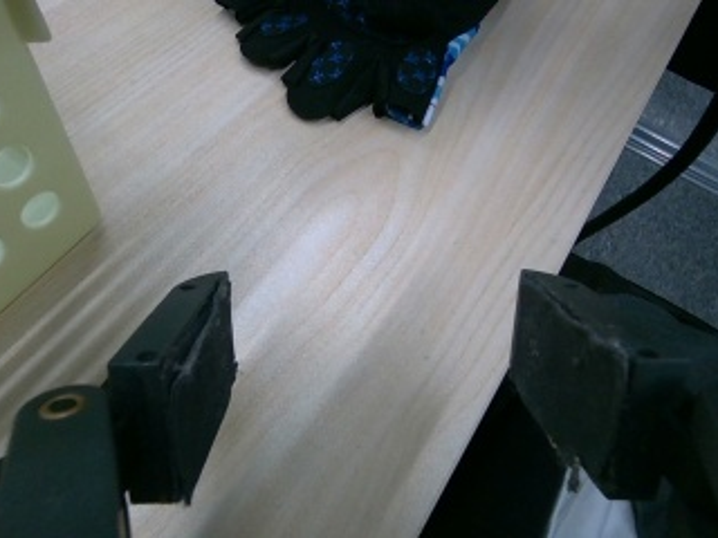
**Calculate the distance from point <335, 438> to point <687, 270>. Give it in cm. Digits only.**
123.8

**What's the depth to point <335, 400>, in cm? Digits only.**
11.9

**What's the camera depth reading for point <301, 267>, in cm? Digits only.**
13.4

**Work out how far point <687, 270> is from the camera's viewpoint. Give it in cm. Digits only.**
111.0

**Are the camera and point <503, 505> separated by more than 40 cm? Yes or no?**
No

